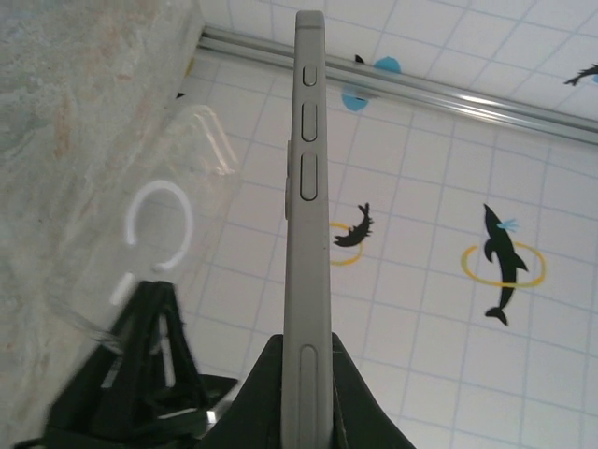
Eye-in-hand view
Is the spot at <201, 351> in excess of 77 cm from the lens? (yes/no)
no
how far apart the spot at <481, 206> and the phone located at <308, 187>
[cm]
Looks like 60.2 cm.
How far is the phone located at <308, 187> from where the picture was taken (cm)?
Around 7.7 cm.
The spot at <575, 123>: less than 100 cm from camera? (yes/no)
yes
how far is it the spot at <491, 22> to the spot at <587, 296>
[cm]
Close to 44.0 cm.
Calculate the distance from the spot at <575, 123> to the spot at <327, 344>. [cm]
Roughly 73.1 cm.
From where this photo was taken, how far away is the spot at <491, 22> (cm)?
The spot at <491, 22> sits about 48.2 cm away.
